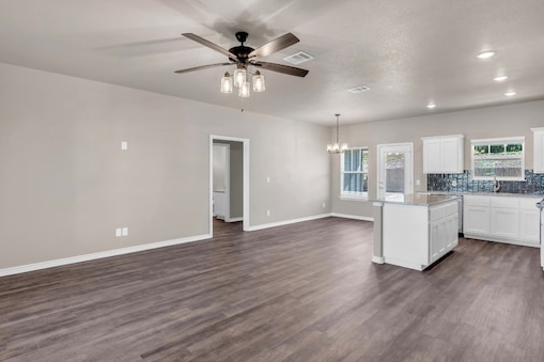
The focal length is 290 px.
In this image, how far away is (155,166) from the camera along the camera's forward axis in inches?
214

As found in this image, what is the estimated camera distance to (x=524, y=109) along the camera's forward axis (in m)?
6.12

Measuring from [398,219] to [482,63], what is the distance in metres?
2.38

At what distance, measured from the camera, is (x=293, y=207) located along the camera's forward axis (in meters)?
8.21

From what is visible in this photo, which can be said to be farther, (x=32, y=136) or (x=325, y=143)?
(x=325, y=143)

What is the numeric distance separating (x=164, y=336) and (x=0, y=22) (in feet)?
11.2

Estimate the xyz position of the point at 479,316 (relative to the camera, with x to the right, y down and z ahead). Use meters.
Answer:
(2.05, 1.34, 2.98)

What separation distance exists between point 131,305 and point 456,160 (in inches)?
273

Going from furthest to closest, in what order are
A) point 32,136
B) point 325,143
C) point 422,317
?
point 325,143 > point 32,136 > point 422,317

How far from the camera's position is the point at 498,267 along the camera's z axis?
4.47 m

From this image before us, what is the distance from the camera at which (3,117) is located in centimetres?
393

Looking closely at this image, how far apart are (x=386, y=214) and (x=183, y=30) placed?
150 inches

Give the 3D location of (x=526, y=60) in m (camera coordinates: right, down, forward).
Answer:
(3.25, -1.55, 3.80)

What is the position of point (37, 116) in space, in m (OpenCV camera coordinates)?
(-3.38, -0.93, 4.18)

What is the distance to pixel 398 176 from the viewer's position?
7.98 m

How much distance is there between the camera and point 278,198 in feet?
25.6

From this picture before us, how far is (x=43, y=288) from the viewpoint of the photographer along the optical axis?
3584 millimetres

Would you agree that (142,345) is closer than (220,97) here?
Yes

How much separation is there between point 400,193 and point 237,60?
21.3 feet

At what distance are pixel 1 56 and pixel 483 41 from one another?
5.74m

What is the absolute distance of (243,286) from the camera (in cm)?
370

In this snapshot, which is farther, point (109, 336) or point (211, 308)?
point (211, 308)

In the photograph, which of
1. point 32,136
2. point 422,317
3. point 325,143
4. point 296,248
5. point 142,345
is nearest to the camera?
point 142,345
